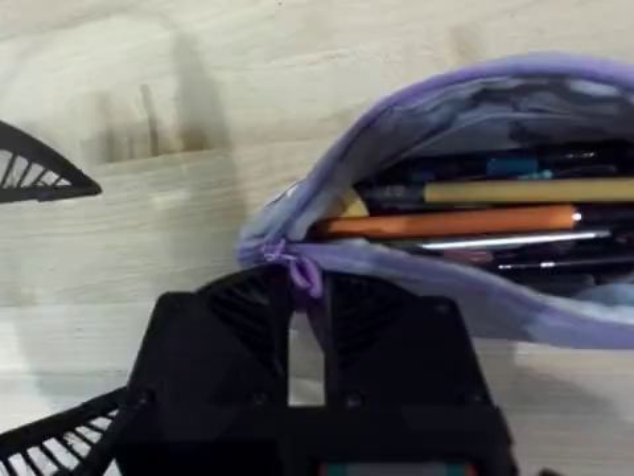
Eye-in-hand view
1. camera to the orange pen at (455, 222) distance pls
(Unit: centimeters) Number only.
22.3
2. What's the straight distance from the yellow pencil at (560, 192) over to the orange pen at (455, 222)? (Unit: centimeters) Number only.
4.8
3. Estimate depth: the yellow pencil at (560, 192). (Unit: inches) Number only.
8.7
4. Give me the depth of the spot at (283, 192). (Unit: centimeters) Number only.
28.2
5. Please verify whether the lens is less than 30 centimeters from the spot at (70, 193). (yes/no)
yes
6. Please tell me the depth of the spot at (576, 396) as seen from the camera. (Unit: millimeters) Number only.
254
